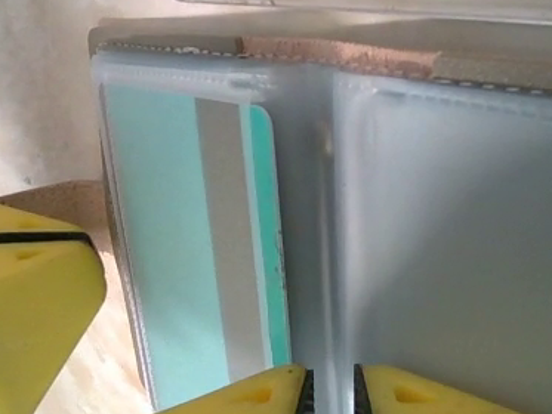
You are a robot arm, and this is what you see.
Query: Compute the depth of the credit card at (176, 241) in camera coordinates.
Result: About 120 mm
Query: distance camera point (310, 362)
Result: About 103 mm
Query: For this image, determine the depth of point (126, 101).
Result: About 120 mm
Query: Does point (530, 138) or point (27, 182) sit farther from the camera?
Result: Point (27, 182)
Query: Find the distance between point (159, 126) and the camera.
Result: About 113 mm
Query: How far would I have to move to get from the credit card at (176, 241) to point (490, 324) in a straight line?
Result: About 66 mm
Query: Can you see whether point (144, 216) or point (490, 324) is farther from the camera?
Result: Point (144, 216)
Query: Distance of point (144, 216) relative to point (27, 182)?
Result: About 103 mm
